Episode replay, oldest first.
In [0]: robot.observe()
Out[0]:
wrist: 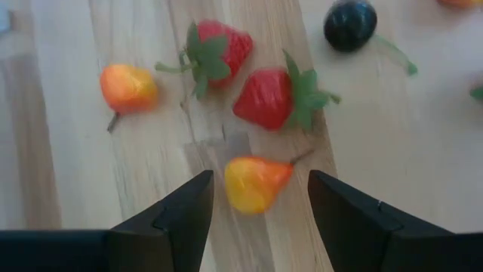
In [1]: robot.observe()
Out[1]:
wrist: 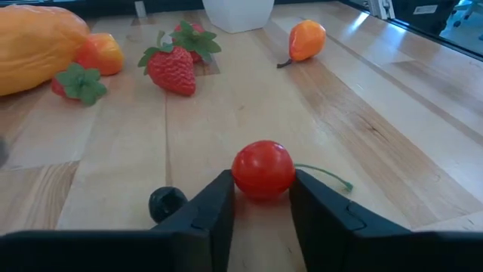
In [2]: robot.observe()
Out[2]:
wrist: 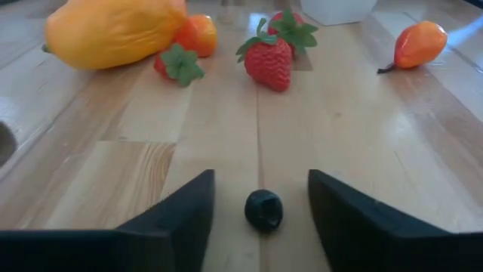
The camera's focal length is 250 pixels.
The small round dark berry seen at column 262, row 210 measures 0.6 inches across.
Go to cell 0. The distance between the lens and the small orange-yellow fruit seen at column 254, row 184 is 4.4 inches.
